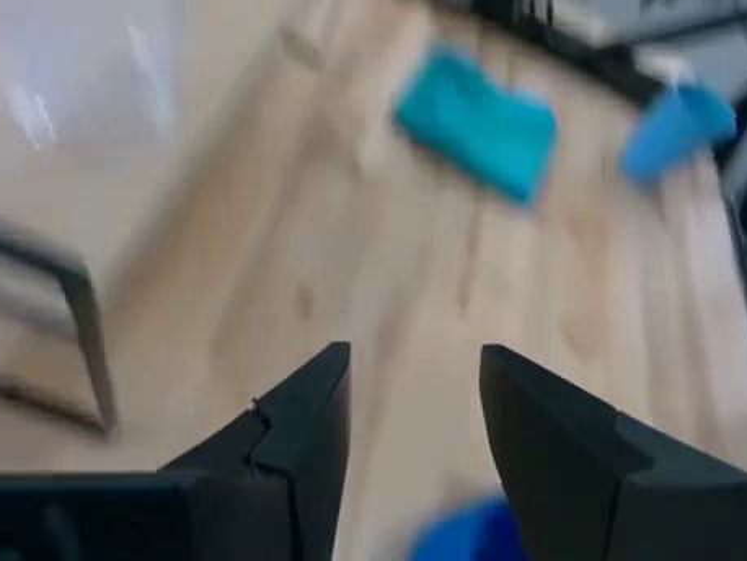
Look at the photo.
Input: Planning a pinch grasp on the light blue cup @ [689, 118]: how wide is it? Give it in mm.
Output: 73 mm
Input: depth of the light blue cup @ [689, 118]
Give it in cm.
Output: 53.8 cm
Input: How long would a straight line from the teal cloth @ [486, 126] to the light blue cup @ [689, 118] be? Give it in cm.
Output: 20.7 cm
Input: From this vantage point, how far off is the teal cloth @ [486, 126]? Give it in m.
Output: 0.548 m
